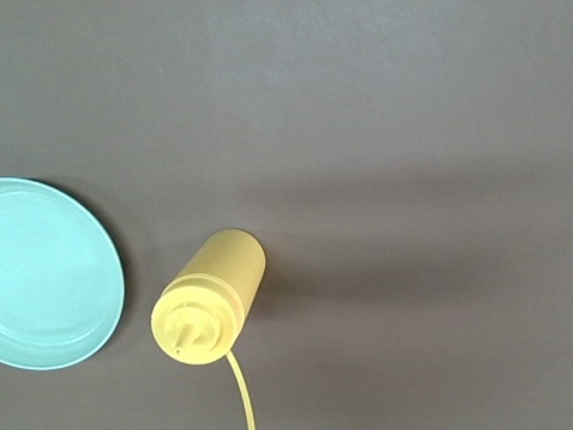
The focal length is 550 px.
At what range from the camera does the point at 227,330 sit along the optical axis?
38.9 cm

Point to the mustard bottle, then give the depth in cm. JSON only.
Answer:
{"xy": [208, 298], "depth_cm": 39.0}

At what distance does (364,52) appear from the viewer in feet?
1.612

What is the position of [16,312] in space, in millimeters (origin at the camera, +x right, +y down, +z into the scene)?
(-279, 102, 586)

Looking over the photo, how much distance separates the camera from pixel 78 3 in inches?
20.22

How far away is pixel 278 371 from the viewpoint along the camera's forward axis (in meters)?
0.572

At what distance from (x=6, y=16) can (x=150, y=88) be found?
0.140 metres

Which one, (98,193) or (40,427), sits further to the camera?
(40,427)

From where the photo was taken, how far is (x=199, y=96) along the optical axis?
1.700 feet

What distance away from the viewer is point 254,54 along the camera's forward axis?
0.503 m

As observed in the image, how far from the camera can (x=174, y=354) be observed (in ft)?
1.291

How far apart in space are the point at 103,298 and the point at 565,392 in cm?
49.0

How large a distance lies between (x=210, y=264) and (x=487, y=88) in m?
0.289

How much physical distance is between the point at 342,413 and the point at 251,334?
0.433 feet

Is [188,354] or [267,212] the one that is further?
[267,212]

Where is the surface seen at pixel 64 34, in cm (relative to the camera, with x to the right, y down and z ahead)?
(-19.9, -16.2, 52.1)

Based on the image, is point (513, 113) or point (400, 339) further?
point (400, 339)

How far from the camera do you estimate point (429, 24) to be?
0.479 m
